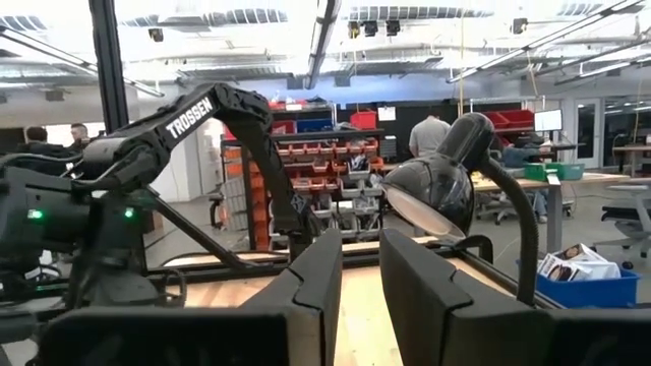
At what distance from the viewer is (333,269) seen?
0.248 ft

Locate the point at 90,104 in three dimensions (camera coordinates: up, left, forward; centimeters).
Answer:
(109.4, 325.1, 446.7)

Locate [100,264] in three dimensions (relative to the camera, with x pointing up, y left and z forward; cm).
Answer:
(-8.4, 23.5, 33.8)

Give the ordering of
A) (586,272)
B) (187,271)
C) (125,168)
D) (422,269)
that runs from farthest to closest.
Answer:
(586,272), (187,271), (125,168), (422,269)

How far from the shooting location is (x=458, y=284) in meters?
0.07

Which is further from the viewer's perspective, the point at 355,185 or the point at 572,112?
the point at 572,112

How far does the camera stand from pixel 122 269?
0.35m

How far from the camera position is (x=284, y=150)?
227.5 centimetres

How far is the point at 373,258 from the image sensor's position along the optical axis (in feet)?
2.48

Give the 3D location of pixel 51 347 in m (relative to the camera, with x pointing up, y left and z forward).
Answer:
(-0.018, 0.030, 0.035)

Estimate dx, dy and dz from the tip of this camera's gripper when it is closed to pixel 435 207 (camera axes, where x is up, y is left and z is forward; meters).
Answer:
(-0.010, -0.118, 0.278)

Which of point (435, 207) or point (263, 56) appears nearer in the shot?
point (435, 207)

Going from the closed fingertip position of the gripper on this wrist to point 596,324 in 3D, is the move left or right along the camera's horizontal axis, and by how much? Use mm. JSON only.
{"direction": "right", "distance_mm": 17}

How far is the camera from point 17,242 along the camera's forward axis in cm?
28.4

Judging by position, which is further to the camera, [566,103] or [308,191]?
[566,103]

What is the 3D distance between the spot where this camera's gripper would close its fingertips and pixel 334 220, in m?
2.09

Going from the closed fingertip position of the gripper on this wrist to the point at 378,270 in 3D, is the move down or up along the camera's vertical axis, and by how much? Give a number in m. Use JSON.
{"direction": "down", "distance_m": 0.177}

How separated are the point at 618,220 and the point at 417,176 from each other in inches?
124.49

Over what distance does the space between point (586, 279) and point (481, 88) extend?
144.56 inches

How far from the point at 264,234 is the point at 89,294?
2.20 m

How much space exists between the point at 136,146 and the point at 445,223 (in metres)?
0.37

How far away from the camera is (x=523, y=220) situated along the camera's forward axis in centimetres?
44.1

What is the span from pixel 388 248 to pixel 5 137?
6018 millimetres

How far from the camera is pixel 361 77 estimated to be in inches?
194.34

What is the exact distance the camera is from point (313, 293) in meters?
0.06

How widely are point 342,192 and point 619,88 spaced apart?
16.785ft

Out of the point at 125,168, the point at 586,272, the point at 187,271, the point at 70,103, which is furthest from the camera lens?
the point at 70,103
